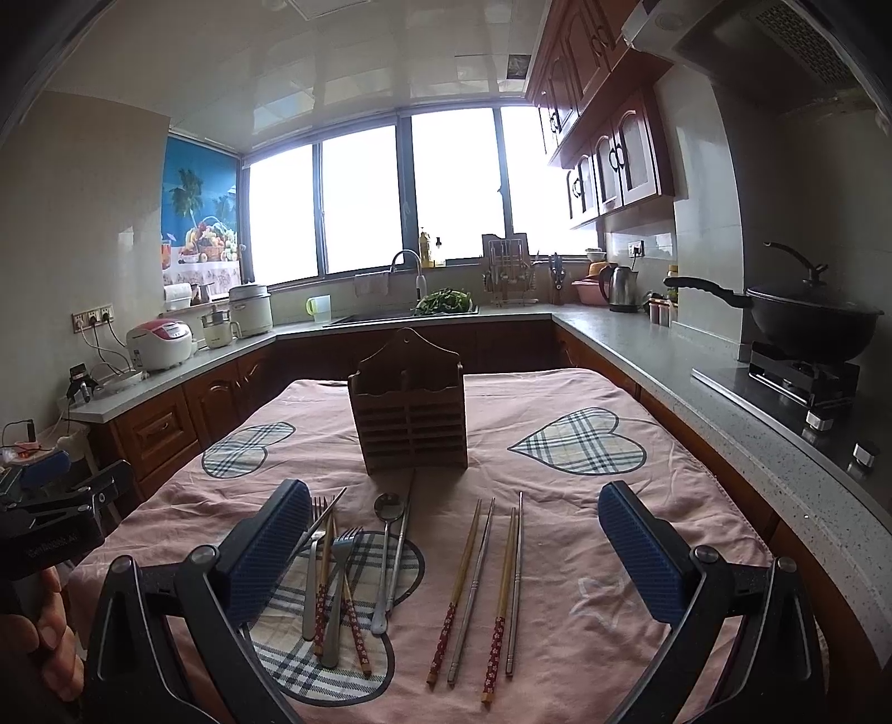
<question>Hit the rice cooker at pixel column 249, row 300 sideways toward the farthest side edge of the frame. Which way is that, left or right?</question>
<answer>right</answer>
<question>Someone behind the camera has a finger on the kettle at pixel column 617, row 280. Should I tell them to slide it right or left to reach the rice cooker?</question>
<answer>left</answer>
